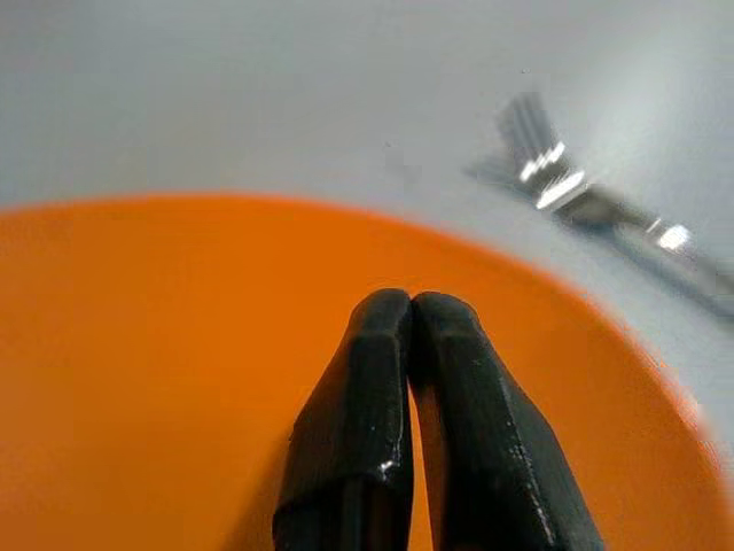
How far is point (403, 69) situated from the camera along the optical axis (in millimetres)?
223

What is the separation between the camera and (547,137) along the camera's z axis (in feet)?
0.616

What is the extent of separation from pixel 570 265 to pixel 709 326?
0.132 feet

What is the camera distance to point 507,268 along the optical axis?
148 millimetres

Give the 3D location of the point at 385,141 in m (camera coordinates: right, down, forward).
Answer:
(0.005, -0.053, 0.187)

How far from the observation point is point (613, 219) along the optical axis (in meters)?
0.159

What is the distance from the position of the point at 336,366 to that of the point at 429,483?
0.024m

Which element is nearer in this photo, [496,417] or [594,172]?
[496,417]

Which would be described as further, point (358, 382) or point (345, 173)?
point (345, 173)

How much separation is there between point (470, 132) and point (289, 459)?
0.523ft

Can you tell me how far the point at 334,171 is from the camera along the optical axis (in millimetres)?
174

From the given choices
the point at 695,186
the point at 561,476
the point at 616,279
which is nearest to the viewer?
the point at 561,476

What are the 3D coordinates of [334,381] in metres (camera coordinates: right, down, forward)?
(-0.006, 0.016, 0.070)

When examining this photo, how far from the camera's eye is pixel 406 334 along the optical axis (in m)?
0.084

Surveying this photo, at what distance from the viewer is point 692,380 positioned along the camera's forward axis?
117 millimetres

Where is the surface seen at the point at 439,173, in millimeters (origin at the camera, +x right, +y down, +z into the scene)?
(25, -37, 175)

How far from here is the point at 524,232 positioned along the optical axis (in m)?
0.155

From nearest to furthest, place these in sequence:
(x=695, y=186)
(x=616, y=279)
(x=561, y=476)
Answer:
(x=561, y=476) < (x=616, y=279) < (x=695, y=186)

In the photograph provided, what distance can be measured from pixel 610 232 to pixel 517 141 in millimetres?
54

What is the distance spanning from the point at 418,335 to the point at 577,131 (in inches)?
5.70

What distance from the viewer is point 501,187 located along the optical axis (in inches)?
6.67

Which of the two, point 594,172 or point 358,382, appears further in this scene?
point 594,172
